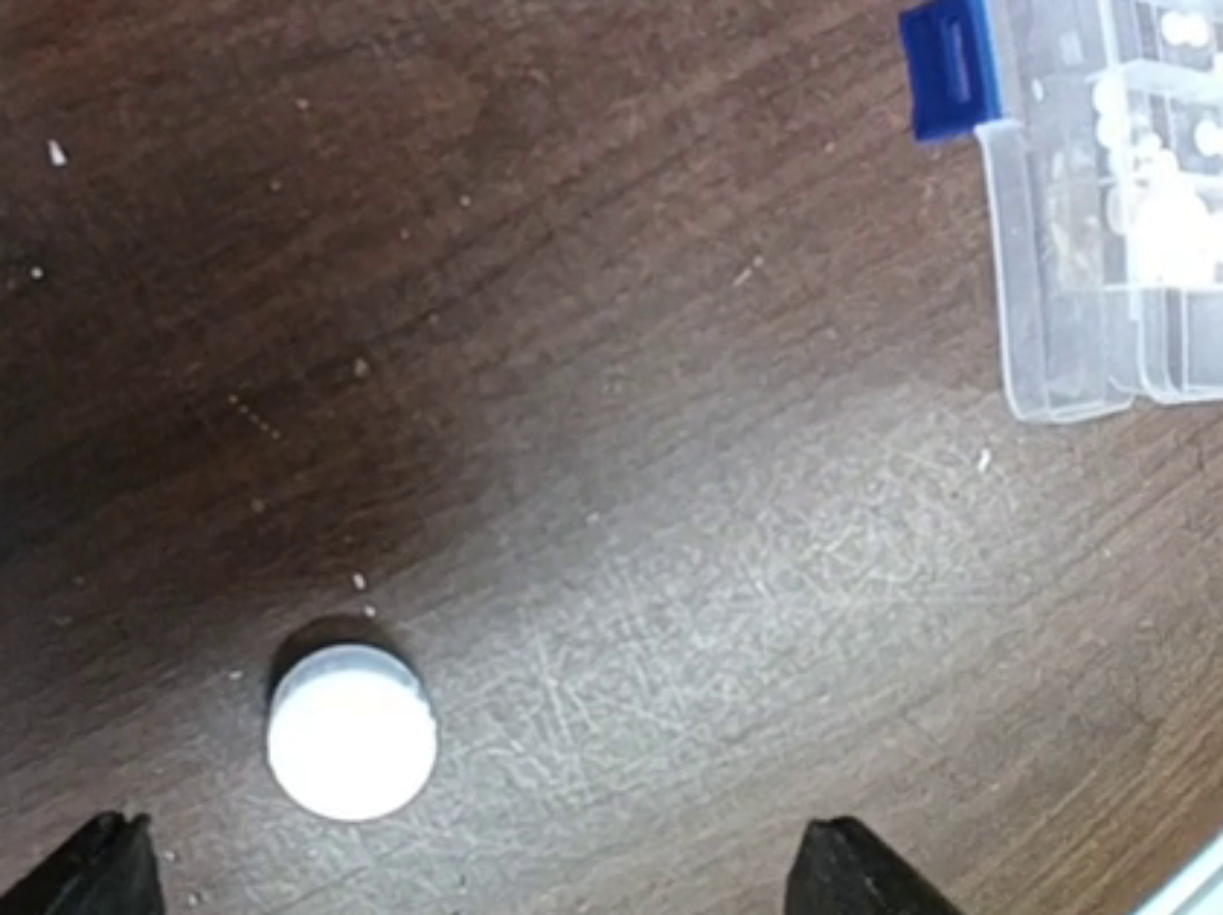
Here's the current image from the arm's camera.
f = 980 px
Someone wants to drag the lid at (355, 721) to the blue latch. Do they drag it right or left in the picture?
right
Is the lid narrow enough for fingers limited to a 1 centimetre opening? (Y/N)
N
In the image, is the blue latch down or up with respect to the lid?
up
